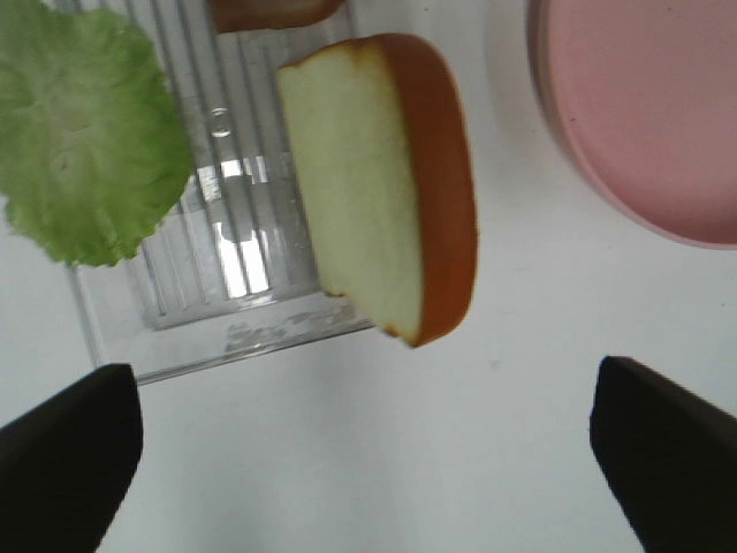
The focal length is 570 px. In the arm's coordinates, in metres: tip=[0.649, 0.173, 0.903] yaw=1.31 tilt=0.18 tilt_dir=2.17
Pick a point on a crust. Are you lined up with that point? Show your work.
Crust: at (426, 85)
Where the gripper would land: (325, 252)
Gap right in the picture: about 0.022 m
Gap up in the picture: about 0.068 m
Picture right, in the arm's axes = (cos(yaw), sin(yaw)) = (cos(1.31), sin(1.31)) = (0.258, 0.966)
Picture up, in the arm's axes = (-sin(yaw), cos(yaw)) = (-0.966, 0.258)
Move = gap right * picture right + gap up * picture up = 0.022 * (0.258, 0.966) + 0.068 * (-0.966, 0.258) = (-0.060, 0.039) m
New position = tip + move = (0.649, 0.173) + (-0.060, 0.039) = (0.589, 0.212) m
Distance to move = sqrt((-0.060)^2 + 0.039^2) = 0.072 m
Lined up (within 0.02 m)? 0.072 >= 0.02, so no
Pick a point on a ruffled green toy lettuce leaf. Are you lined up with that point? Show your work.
Ruffled green toy lettuce leaf: at (96, 156)
Where the gripper would land: (325, 252)
Gap right in the picture: about -0.101 m
Gap up in the picture: about 0.039 m
Picture right, in the arm's axes = (cos(yaw), sin(yaw)) = (cos(1.31), sin(1.31)) = (0.258, 0.966)
Picture up, in the arm's axes = (-sin(yaw), cos(yaw)) = (-0.966, 0.258)
Move = gap right * picture right + gap up * picture up = -0.101 * (0.258, 0.966) + 0.039 * (-0.966, 0.258) = (-0.064, -0.088) m
New position = tip + move = (0.649, 0.173) + (-0.064, -0.088) = (0.585, 0.085) m
Distance to move = sqrt((-0.064)^2 + (-0.088)^2) = 0.109 m
Lined up (within 0.02 m)? 0.109 >= 0.02, so no
